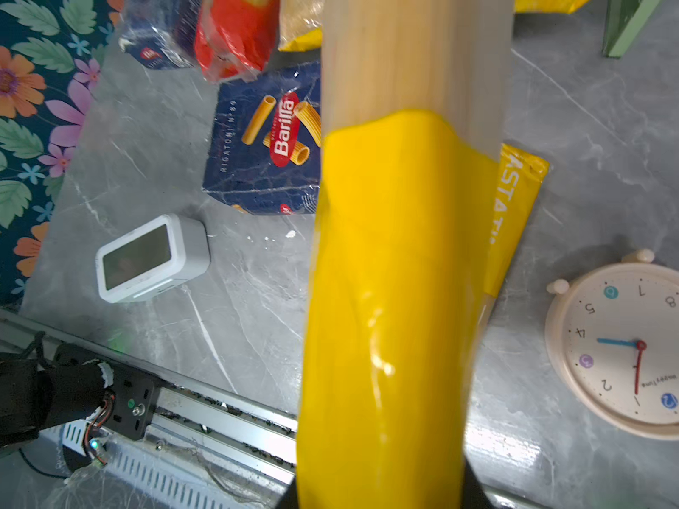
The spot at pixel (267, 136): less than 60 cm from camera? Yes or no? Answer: Yes.
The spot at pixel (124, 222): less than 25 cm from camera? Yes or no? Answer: No.
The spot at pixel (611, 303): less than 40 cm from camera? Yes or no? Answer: Yes.
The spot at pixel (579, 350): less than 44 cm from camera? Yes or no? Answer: Yes.
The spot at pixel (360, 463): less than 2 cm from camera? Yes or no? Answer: No.
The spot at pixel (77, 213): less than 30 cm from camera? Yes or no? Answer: No.
